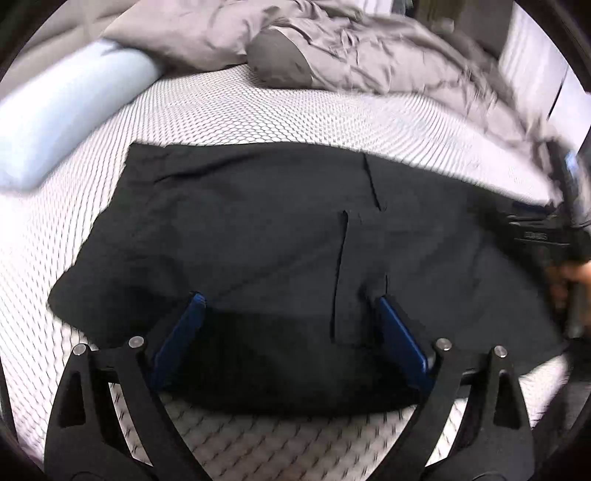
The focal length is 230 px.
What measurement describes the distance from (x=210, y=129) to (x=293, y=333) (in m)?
0.236

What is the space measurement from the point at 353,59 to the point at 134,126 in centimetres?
45.2

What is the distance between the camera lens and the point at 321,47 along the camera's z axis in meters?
0.355

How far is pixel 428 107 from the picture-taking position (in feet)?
1.435

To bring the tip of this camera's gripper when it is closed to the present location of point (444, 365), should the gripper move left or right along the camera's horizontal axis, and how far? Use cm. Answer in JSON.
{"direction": "right", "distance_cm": 5.7}

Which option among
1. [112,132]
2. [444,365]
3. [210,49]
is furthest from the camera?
[210,49]

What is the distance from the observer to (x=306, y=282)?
0.140 meters

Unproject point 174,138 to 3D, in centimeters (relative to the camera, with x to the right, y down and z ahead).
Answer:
(-12.9, -10.9, 22.3)

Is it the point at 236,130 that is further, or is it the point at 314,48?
the point at 314,48

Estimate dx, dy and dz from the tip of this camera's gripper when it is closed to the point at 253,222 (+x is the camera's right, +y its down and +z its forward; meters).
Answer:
(-0.022, -0.043, 0.024)

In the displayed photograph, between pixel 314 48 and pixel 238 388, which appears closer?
pixel 238 388

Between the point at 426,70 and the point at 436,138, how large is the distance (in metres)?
0.287

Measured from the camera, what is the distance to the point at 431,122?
384 mm

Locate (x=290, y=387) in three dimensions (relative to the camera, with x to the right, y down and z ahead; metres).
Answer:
(0.002, 0.085, 0.106)

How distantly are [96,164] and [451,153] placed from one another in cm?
53.2

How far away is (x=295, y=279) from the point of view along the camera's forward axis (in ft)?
0.462

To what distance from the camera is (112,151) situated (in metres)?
0.201

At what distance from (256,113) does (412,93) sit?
1.446ft

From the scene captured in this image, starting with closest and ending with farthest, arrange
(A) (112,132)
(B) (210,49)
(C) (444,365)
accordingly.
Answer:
(C) (444,365), (A) (112,132), (B) (210,49)

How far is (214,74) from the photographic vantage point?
37.0cm

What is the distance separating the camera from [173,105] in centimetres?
28.7

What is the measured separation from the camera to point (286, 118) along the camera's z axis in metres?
0.275

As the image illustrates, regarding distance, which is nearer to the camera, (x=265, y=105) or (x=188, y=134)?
(x=188, y=134)

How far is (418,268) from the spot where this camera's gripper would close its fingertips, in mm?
95

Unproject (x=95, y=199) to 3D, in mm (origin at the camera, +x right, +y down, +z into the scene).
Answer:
(-186, -33, 162)

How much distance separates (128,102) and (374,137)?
0.422 m

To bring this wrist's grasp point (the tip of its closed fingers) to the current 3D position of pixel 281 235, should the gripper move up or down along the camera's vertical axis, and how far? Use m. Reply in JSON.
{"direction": "up", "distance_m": 0.033}
